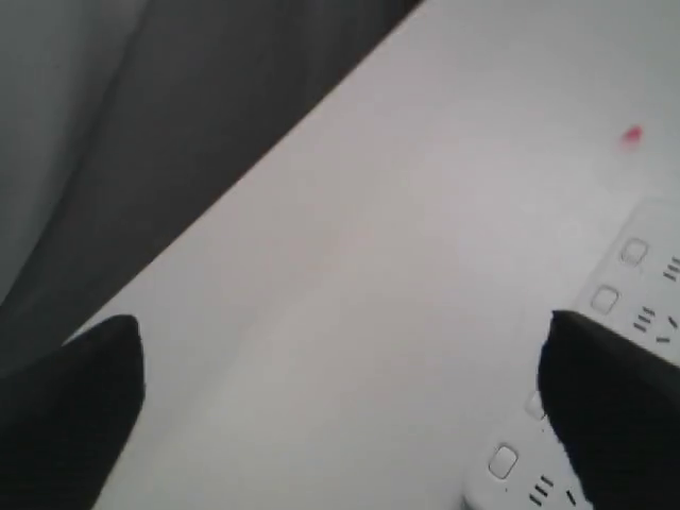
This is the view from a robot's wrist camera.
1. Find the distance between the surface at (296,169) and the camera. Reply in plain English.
Relative to the camera, the surface at (296,169) sits at a depth of 54.3 centimeters.
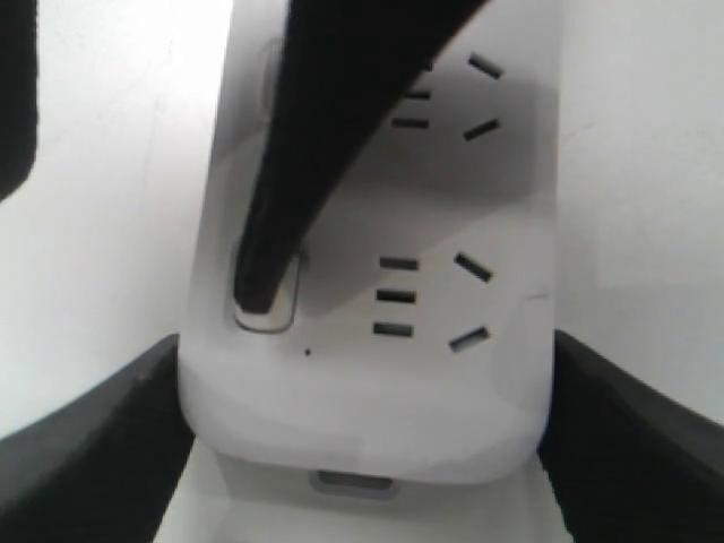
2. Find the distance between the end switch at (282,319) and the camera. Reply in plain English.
Relative to the camera, the end switch at (282,319) sits at a depth of 10.5 centimeters.
